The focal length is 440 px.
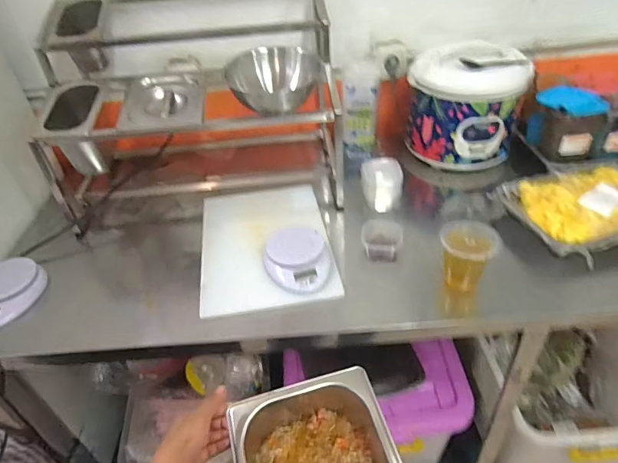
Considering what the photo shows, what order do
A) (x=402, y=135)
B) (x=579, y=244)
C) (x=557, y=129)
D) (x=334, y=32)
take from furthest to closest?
(x=402, y=135) → (x=334, y=32) → (x=557, y=129) → (x=579, y=244)

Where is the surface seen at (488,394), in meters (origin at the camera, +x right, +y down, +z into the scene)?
(0.471, 0.427, 1.143)

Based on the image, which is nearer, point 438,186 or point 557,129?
point 557,129

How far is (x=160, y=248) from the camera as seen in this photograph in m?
1.099

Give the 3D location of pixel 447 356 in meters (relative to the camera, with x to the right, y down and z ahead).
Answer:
(0.322, 0.290, 1.016)

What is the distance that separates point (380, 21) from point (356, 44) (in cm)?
7.9

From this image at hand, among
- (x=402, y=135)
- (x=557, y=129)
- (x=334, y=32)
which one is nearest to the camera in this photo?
(x=557, y=129)

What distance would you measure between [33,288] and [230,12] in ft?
2.406

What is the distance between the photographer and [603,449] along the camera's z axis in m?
0.907

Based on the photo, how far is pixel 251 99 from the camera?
2.726ft

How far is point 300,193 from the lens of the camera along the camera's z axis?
981 millimetres

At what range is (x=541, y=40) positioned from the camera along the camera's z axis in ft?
3.762

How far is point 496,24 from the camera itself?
3.648 feet

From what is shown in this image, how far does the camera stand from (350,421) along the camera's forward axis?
20.61 inches

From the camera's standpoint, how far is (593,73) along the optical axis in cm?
105.7

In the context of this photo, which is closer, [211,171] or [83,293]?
[83,293]

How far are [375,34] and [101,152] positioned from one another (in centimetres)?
68.5

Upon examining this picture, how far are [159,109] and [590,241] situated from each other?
84.1 cm

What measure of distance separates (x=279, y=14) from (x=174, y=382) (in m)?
0.944

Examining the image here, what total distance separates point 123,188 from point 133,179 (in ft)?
0.107

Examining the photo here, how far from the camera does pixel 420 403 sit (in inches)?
37.49

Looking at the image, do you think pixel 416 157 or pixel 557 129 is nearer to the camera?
pixel 557 129

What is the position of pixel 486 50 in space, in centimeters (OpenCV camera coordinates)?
(40.8, -41.7, 100.2)
